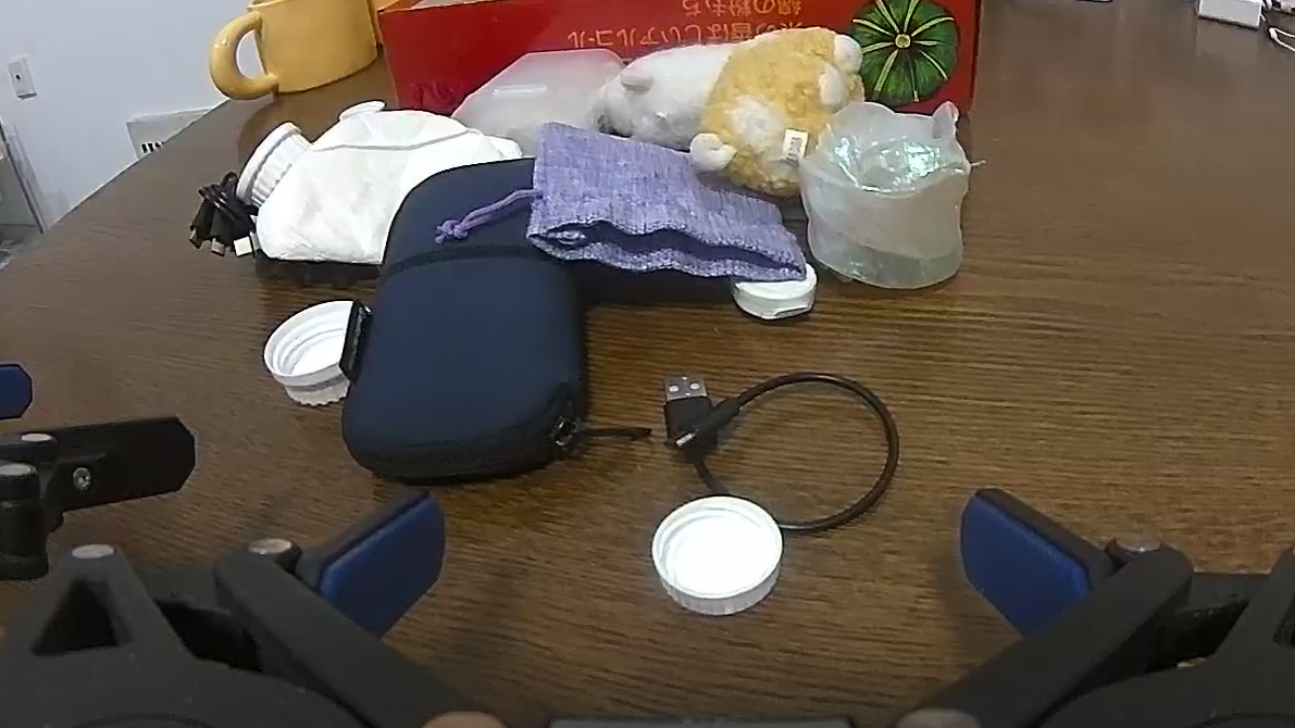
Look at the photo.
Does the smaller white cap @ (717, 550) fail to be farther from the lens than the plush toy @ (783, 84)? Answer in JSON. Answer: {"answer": "yes"}
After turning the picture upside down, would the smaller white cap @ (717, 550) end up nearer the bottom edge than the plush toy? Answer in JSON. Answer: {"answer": "no"}
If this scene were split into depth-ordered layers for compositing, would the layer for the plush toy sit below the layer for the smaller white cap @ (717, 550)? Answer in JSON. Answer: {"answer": "yes"}
